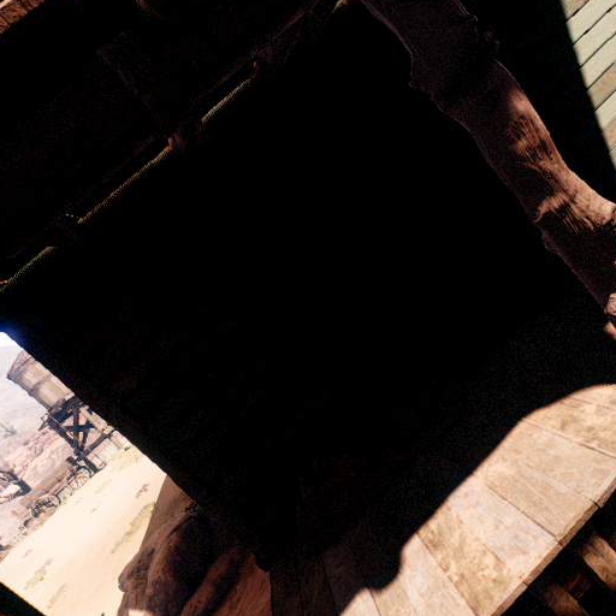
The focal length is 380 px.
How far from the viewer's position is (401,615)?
6.31 feet

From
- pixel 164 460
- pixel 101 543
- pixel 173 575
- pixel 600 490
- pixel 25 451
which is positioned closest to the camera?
pixel 600 490

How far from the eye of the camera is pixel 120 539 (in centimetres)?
1076

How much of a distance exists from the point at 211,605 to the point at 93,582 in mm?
6158

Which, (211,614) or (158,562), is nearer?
(211,614)

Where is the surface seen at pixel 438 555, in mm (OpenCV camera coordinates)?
(745, 1406, 2045)

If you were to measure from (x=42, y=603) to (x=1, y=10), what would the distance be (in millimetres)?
14175

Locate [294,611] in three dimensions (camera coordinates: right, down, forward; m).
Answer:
(-0.09, 2.16, 2.60)

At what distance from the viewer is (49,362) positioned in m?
3.22

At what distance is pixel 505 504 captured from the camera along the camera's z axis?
2.00 m

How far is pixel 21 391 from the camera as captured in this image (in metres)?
77.2

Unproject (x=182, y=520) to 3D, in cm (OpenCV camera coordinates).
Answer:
(-231, 399, 711)

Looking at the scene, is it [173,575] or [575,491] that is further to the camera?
[173,575]

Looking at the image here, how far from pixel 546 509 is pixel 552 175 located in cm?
165

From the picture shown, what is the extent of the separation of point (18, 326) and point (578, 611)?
13.5 feet

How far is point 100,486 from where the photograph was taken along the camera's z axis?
16.8 metres

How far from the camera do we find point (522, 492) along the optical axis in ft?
6.50

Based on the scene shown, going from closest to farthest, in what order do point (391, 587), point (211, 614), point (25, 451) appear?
1. point (391, 587)
2. point (211, 614)
3. point (25, 451)

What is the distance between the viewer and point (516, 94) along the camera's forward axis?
1774 mm

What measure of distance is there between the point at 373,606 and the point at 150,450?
2146mm

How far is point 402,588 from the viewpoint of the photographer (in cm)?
205

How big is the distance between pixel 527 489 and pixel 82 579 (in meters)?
12.5
